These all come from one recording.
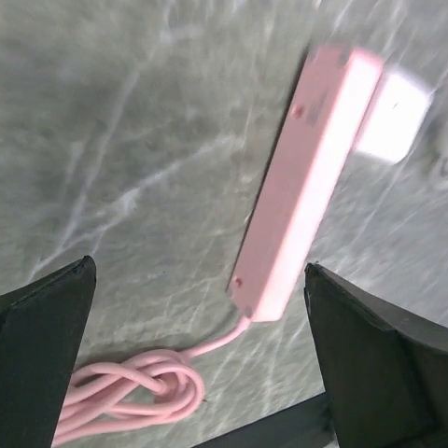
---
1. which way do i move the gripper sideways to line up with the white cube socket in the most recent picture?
Right
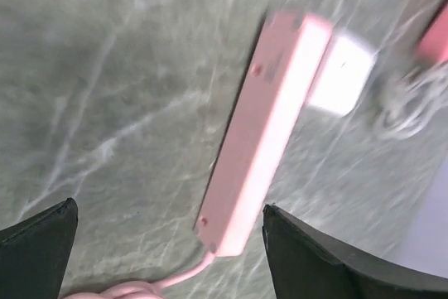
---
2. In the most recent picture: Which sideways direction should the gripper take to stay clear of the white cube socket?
Left
